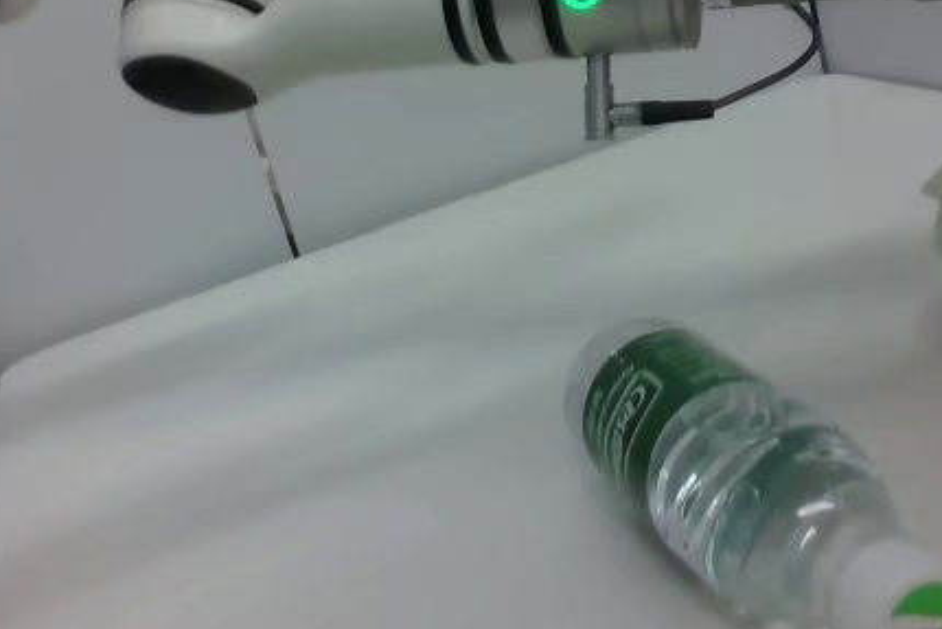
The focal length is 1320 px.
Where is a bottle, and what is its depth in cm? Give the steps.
Pixel: (748, 483)
Endpoints: (698, 578), (842, 434)
Size in the image = √((842 − 698)² + (578 − 434)²) = 204 px
Physical size ≈ 6.0 cm
Depth = focal length × physical size ÷ size in the image = 1320 × 6.0 ÷ 204 = 38.8 cm
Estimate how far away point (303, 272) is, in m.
0.86
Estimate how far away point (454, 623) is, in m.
0.43
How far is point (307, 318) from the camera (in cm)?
76.6
